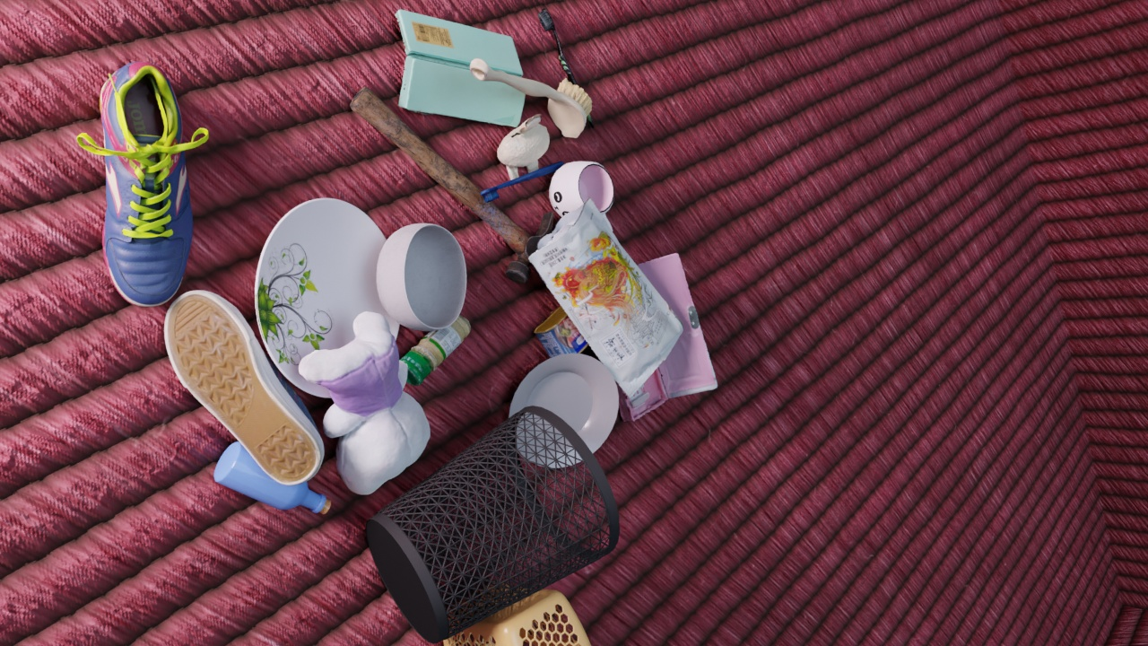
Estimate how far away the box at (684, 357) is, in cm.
129.3
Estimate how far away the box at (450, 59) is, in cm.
110.3
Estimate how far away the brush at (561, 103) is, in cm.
112.1
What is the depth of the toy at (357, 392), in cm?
95.3
